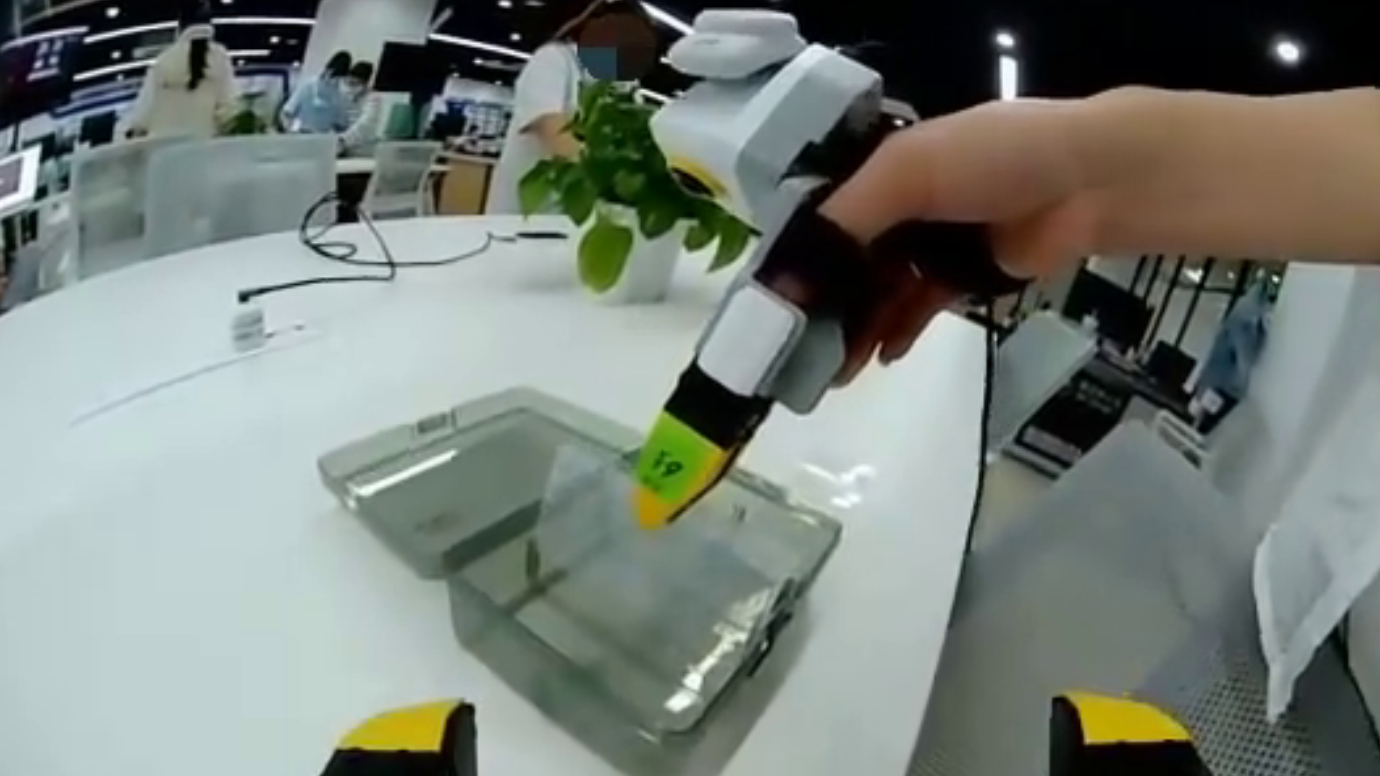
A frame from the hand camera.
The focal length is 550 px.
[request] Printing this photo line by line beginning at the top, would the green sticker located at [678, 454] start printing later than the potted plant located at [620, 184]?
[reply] yes
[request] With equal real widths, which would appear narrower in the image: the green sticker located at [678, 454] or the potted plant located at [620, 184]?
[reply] the potted plant
